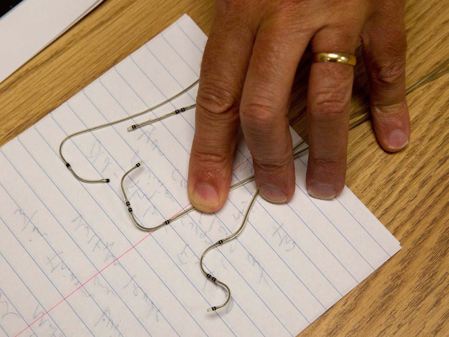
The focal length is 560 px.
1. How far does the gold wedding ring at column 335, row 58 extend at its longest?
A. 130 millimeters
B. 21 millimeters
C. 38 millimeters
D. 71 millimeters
B.
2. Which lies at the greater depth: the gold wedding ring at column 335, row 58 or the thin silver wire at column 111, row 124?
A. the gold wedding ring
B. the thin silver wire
B.
